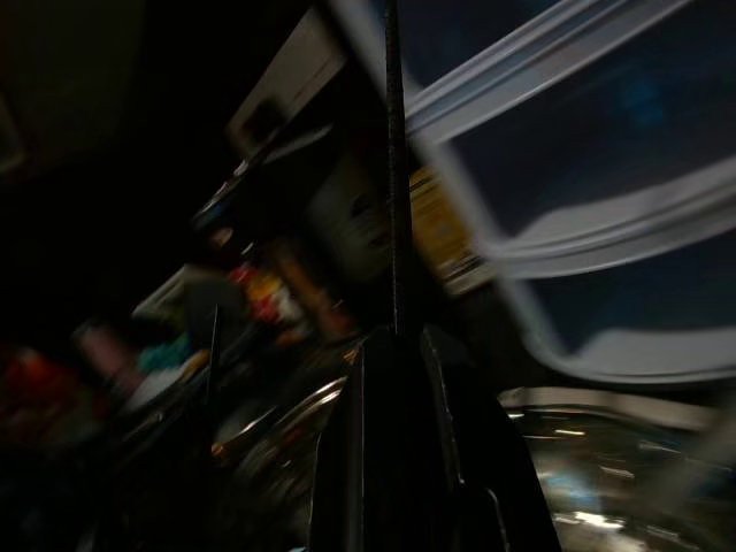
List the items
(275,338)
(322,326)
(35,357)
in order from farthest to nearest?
(35,357) → (275,338) → (322,326)

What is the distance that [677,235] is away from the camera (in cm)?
20.3

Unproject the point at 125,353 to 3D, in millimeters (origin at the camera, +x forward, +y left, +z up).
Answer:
(1015, 533, -174)

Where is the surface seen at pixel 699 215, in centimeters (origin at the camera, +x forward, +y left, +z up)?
(19.7, -14.1, 2.5)

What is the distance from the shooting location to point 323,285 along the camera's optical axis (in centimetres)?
49.5

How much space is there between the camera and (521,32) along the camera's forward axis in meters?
0.197

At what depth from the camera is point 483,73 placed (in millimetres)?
223

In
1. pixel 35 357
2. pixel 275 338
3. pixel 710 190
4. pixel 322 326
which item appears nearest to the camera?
pixel 710 190

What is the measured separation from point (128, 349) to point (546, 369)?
3.135 ft

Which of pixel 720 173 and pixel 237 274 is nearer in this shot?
pixel 720 173

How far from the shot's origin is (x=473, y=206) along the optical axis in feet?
0.901

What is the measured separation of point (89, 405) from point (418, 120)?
1.013 m

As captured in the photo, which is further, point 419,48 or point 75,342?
point 75,342

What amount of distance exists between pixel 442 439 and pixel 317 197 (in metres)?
0.424

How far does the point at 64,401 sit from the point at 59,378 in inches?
2.02

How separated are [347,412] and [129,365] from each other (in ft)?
3.568

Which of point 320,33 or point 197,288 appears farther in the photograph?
point 197,288

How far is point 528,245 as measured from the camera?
0.843 feet

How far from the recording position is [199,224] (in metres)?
0.451

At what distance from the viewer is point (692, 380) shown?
0.246 m

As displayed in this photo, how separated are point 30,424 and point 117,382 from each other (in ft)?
0.547

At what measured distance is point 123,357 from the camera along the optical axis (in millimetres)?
1010

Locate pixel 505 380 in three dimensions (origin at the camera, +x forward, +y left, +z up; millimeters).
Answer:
(356, -105, -81)
